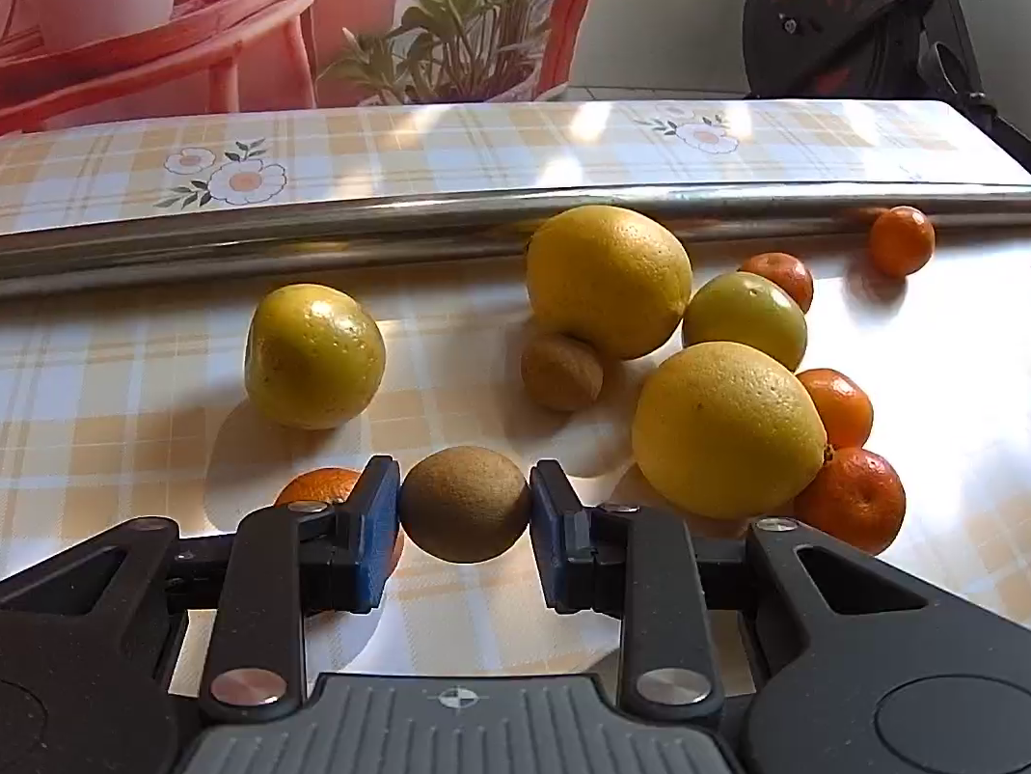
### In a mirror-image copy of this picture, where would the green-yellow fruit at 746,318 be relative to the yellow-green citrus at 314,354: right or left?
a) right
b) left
b)

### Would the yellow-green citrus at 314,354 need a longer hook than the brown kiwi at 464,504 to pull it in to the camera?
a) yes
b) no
a)

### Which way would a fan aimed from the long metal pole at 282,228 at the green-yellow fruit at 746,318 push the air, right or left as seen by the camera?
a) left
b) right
b)

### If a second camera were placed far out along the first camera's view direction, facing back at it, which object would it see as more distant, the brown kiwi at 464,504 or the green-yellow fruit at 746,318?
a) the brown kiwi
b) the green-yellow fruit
a)

